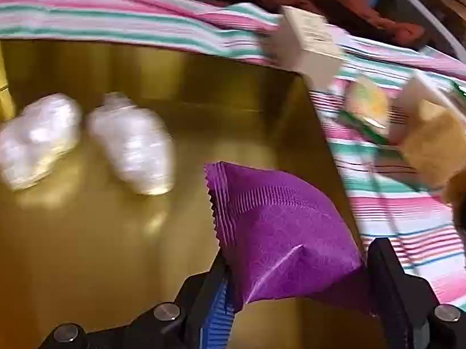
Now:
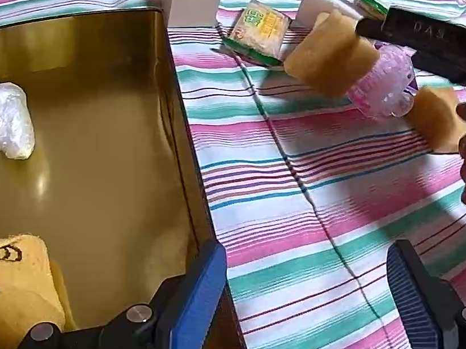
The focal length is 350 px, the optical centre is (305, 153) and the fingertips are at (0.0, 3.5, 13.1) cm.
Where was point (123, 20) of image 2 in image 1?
[264, 76]
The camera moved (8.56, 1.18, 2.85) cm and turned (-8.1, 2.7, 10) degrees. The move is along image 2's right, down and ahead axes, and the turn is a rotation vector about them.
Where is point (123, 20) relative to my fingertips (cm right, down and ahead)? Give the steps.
Match in image 1: (264, 76)
Lens distortion: too large to triangulate
Depth by eye ≈ 23.9 cm
Right of the camera ≈ -14.6 cm
Down from the camera ≈ -10.7 cm
Offset = (right, down, depth) − fingertips = (-14.6, -10.7, 23.9) − (0.0, 3.5, 13.1) = (-14.6, -14.2, 10.8) cm
Between the fingers? no
